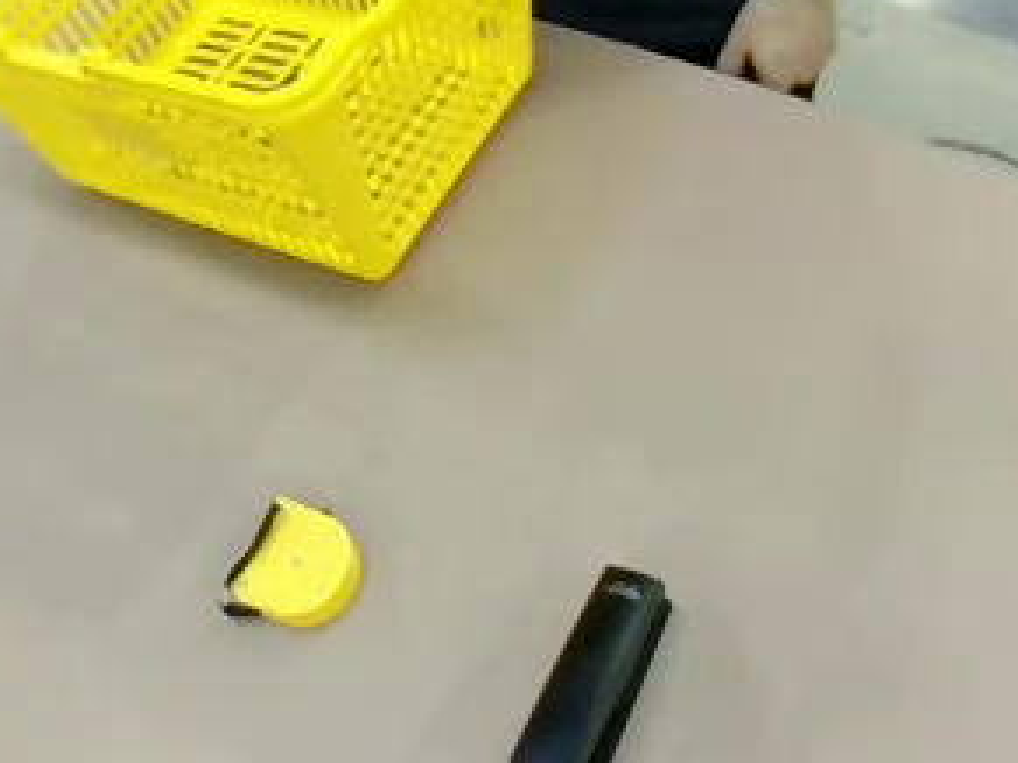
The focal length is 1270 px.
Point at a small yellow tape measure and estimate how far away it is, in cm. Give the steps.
Pixel: (299, 572)
Opposite edges: (273, 620), (327, 511)
Span in the image = √((327 − 273)² + (620 − 511)²) = 122 px
Actual span ≈ 6.1 cm
Distance from the camera = focal length × actual span / span in the image = 1270 × 6.1 / 122 = 63.5 cm
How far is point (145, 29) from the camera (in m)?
0.859
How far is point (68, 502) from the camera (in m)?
0.715
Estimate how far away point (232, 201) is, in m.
0.715
